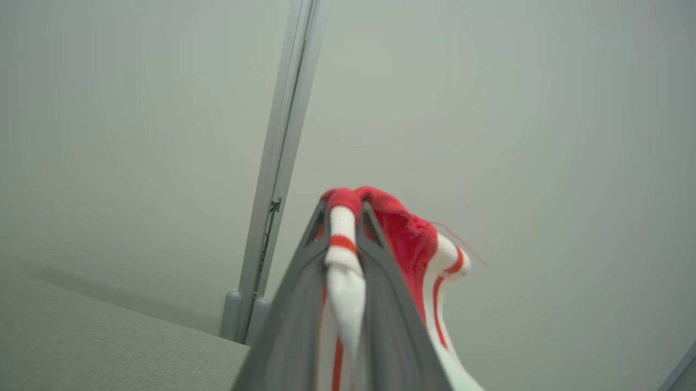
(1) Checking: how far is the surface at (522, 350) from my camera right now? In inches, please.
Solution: 23.9 inches
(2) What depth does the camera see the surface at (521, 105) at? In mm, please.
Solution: 488 millimetres
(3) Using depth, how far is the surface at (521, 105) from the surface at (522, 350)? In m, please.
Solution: 0.560 metres
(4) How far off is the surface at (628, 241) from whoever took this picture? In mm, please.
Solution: 526 millimetres
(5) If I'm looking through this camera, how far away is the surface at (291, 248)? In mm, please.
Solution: 596 millimetres
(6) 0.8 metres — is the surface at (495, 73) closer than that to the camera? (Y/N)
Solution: Y
